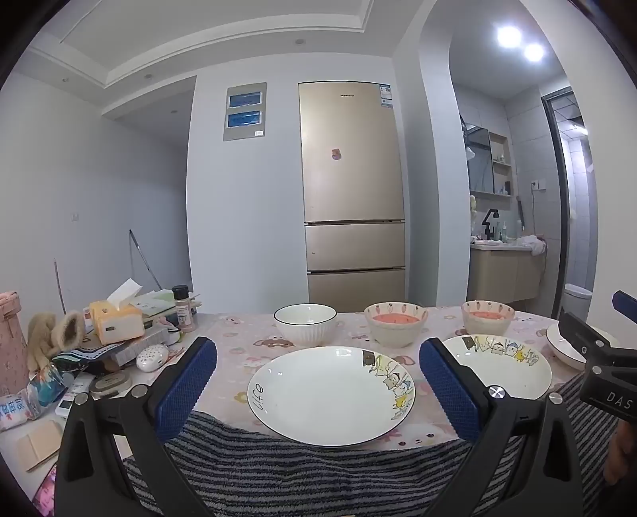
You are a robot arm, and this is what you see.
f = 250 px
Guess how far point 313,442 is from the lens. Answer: 0.21 m.
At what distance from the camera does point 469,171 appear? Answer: 1.62 m.
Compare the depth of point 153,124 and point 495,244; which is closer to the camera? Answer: Point 495,244.
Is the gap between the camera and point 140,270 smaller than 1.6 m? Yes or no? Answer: No.
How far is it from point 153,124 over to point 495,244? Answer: 3.82 m.
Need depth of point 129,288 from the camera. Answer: 0.38 m.
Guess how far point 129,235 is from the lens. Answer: 2.30 m.
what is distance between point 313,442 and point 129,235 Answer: 3.14 m.
